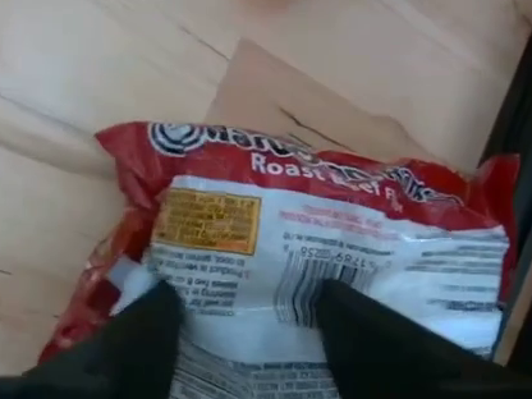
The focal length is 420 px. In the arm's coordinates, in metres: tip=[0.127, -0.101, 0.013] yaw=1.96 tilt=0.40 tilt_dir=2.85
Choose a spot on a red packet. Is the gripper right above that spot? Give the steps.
Red packet: at (308, 275)
Spot straight below the gripper: (252, 299)
Gap right in the image ~ 0.009 m
Gap up in the image ~ 0.008 m
Image right, in the arm's axes = (cos(yaw), sin(yaw)) = (cos(1.96), sin(1.96)) = (-0.379, 0.925)
Image up, in the arm's axes = (-sin(yaw), cos(yaw)) = (-0.925, -0.379)
Move = gap right * image right + gap up * image up = 0.009 * (-0.379, 0.925) + 0.008 * (-0.925, -0.379) = (-0.011, 0.005) m
New position = tip + move = (0.127, -0.101) + (-0.011, 0.005) = (0.116, -0.096) m
Length of the move = sqrt((-0.011)**2 + 0.005**2) = 0.012 m
Lined up (within 0.02 m)? 0.012 < 0.02, so yes
